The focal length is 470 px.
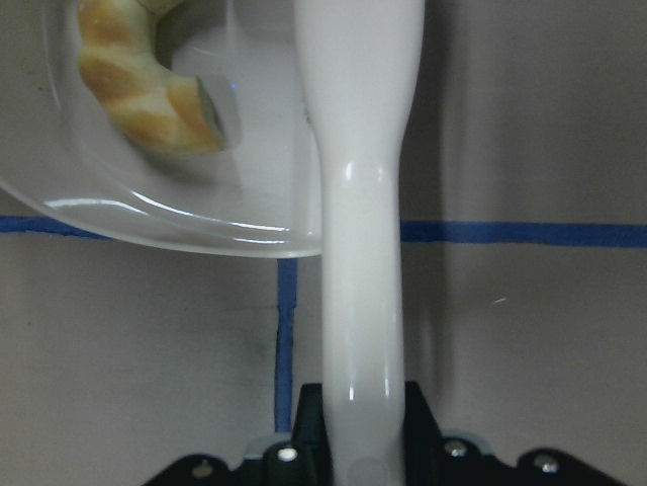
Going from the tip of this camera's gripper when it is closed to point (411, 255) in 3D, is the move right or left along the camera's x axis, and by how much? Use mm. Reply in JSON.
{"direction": "right", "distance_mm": 29}

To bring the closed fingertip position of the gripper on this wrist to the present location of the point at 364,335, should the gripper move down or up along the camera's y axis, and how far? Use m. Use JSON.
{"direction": "up", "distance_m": 0.034}

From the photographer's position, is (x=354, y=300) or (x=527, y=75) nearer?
(x=354, y=300)

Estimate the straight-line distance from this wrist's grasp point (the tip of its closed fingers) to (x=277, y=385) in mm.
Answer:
84

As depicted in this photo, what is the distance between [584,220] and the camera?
0.674 feet

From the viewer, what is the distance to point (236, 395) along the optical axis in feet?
0.79

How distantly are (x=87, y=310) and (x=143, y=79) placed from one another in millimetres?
126

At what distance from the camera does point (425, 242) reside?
0.22 meters

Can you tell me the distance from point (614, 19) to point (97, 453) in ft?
1.08

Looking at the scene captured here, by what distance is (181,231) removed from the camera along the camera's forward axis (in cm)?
23.2

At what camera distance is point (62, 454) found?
259mm

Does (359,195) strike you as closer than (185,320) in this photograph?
Yes

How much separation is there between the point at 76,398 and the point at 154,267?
0.286 ft

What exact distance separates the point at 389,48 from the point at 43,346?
9.54 inches

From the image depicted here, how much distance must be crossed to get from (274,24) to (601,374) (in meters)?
0.22

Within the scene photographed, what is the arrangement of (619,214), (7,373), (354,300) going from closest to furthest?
1. (354,300)
2. (619,214)
3. (7,373)

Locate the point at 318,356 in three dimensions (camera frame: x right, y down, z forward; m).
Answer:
(-0.003, 0.055, 0.231)

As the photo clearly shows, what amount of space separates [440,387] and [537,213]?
9.1 cm

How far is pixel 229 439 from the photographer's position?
0.24 m

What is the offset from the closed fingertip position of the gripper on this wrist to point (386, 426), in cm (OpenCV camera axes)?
(0.4, -1.0, -3.8)

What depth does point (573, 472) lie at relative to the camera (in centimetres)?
10.2

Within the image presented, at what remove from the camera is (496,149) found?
210mm

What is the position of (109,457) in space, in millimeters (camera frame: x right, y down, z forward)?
(-117, 115, 254)

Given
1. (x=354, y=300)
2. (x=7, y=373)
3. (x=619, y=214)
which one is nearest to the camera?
(x=354, y=300)

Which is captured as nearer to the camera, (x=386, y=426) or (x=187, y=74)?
(x=386, y=426)

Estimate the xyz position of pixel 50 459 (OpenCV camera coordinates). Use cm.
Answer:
(-15.4, 12.0, 26.1)

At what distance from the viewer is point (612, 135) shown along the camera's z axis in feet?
0.66
